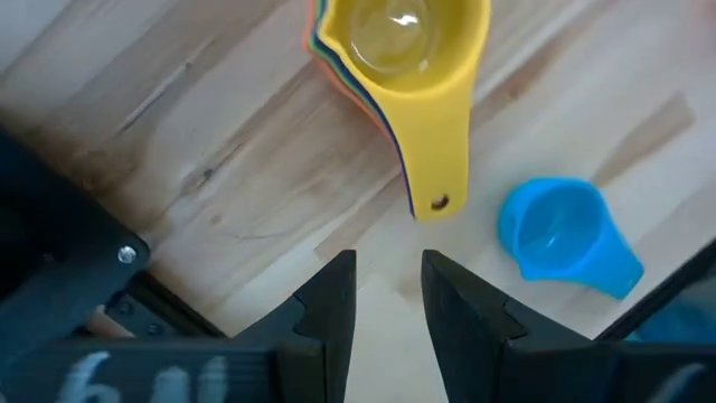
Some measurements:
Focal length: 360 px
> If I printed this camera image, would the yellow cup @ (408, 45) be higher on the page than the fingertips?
Yes
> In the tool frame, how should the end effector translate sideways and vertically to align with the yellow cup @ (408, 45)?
Right: 13 millimetres and up: 68 millimetres
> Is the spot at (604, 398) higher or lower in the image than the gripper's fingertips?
Lower
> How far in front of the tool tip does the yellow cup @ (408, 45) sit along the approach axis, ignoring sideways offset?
96 millimetres
